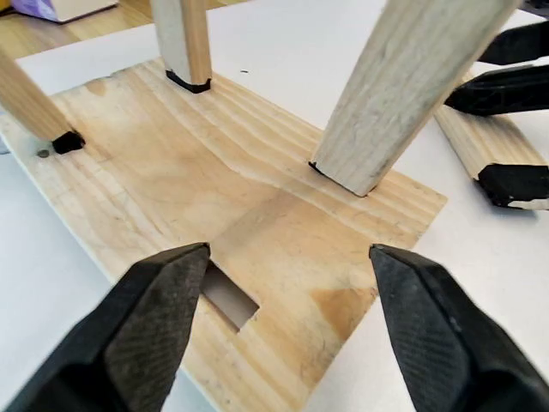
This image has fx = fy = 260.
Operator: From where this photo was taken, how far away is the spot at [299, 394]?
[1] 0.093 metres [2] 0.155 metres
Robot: [1] 0.093 metres
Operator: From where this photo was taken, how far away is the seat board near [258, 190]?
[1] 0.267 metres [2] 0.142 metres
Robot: [2] 0.142 metres
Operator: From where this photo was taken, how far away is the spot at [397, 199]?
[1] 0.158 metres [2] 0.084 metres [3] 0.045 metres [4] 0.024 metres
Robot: [1] 0.158 metres
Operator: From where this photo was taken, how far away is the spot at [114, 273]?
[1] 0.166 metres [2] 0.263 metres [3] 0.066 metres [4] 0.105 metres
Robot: [4] 0.105 metres
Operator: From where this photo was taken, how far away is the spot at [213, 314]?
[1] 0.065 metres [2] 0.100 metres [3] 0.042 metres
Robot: [2] 0.100 metres
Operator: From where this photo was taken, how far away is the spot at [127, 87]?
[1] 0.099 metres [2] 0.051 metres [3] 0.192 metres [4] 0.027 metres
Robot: [3] 0.192 metres
